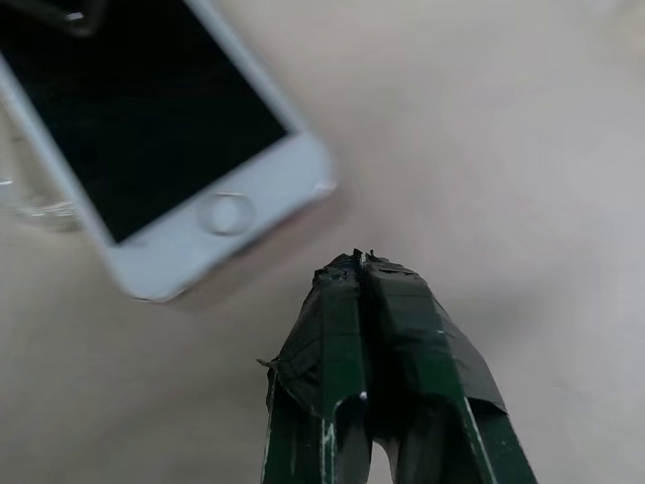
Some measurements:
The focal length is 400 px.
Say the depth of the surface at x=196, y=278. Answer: 3.8 inches
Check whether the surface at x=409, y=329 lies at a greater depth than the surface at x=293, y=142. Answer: no
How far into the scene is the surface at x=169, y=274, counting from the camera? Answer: 3.8 inches
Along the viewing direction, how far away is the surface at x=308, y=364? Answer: 2.4 inches
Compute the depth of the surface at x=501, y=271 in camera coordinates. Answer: 4.3 inches
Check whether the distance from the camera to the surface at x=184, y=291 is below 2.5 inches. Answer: no
